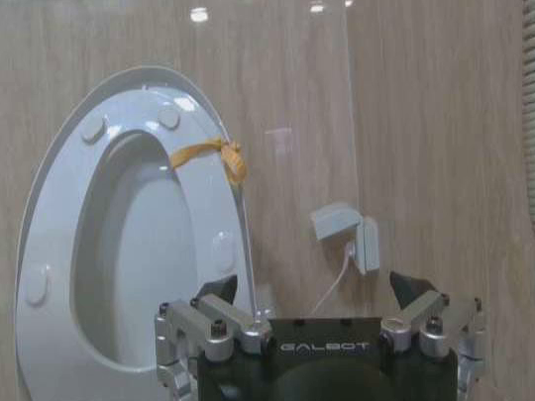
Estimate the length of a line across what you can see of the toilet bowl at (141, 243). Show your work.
True span ≈ 37.9 cm
Opposite edges: (19, 243), (248, 243)
Apparent span = 248 − 19 = 229 px
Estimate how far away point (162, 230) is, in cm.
59.6
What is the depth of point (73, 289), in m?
0.511
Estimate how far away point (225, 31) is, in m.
0.859
